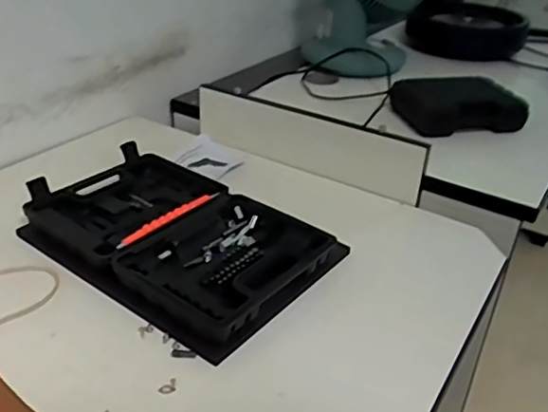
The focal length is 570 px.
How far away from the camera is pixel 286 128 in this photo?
894 millimetres

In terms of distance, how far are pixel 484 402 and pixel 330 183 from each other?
1.562m

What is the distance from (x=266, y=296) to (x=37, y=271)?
27.3 cm

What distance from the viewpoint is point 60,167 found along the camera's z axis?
2.874 ft

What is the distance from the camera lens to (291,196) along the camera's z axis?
0.942 meters

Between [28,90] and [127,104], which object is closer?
[28,90]

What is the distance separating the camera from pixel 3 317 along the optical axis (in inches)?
22.95

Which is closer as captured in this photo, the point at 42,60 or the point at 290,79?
the point at 42,60

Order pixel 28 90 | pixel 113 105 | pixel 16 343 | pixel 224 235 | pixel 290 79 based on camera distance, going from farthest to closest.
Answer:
pixel 290 79
pixel 113 105
pixel 28 90
pixel 224 235
pixel 16 343

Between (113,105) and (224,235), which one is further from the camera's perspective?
(113,105)

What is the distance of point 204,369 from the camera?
54.2cm

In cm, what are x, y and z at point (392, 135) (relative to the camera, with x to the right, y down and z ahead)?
(16.9, -10.0, 81.1)

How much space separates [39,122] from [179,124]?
288 mm

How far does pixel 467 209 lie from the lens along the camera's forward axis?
867 millimetres

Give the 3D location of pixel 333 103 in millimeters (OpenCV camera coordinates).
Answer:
(123, -213, 1181)

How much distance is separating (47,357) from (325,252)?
1.024ft

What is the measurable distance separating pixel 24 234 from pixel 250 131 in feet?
1.259

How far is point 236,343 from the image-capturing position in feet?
1.863

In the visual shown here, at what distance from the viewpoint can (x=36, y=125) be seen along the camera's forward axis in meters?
0.911

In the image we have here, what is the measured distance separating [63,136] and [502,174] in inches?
36.16

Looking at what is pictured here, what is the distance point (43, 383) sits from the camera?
20.10 inches

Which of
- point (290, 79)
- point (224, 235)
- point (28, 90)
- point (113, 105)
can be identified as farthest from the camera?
point (290, 79)

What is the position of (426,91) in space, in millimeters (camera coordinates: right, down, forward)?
(288, -216, 1080)
